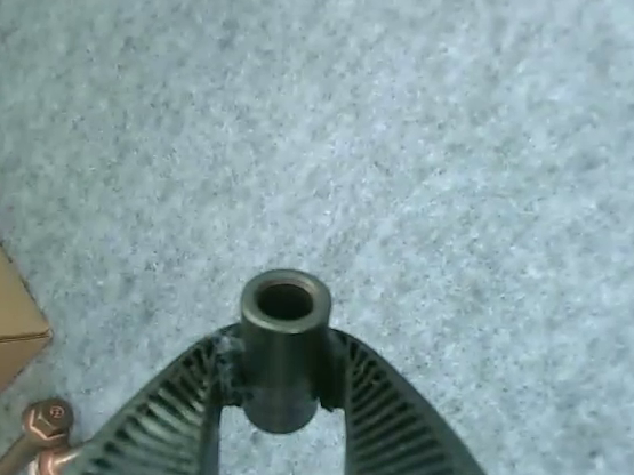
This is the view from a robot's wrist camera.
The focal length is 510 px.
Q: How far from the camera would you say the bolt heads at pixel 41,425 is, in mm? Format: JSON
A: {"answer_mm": 207}
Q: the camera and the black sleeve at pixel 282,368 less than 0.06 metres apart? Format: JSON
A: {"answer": false}
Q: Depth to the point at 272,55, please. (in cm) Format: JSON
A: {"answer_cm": 20.2}
